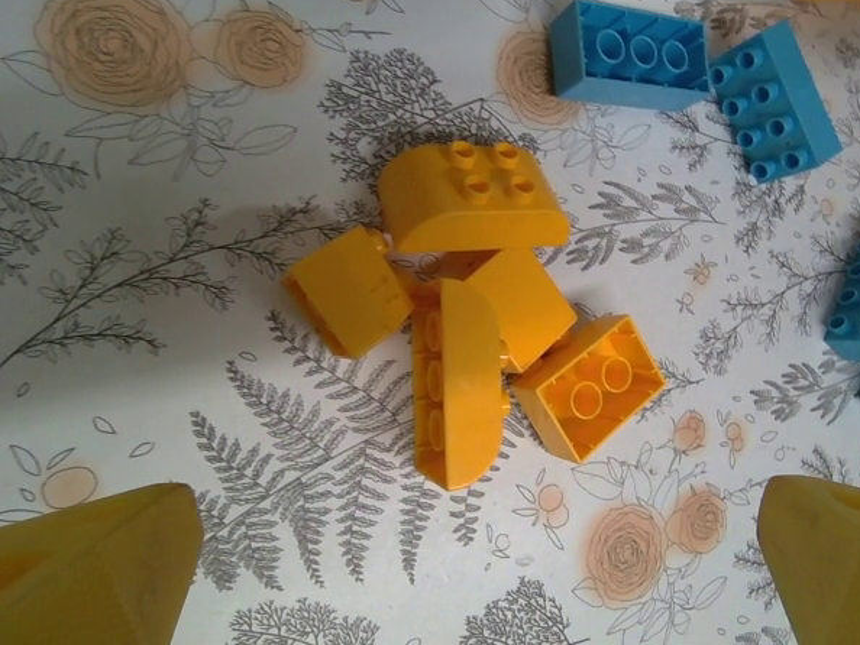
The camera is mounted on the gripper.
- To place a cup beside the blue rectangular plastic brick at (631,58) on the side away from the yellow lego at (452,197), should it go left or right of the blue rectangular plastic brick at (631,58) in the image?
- Right
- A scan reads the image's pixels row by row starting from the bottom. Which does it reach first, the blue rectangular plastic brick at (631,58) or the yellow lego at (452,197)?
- The yellow lego
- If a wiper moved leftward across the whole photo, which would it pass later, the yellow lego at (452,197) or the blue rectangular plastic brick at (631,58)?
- The yellow lego
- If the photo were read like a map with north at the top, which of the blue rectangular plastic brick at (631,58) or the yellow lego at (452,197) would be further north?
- The blue rectangular plastic brick
